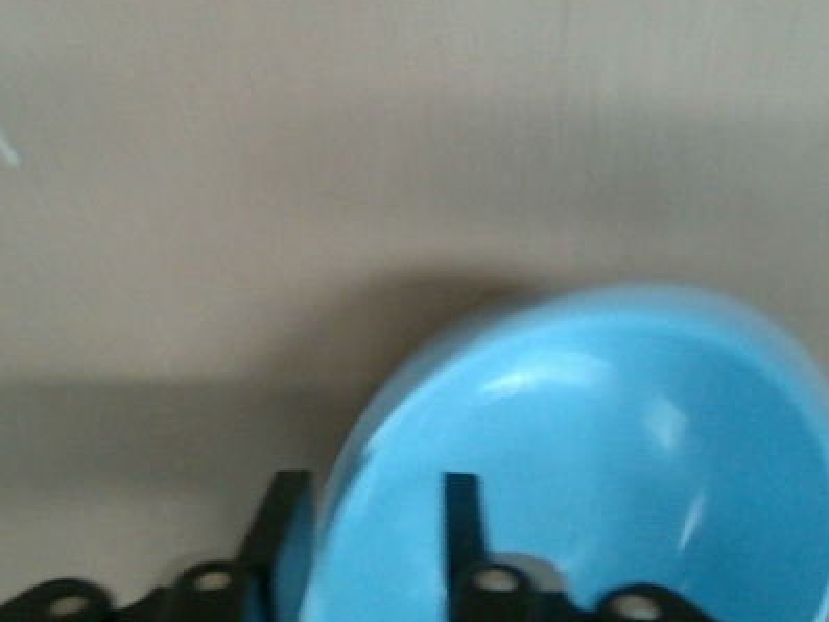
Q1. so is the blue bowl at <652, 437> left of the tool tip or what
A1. no

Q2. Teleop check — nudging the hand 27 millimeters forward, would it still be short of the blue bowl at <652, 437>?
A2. yes

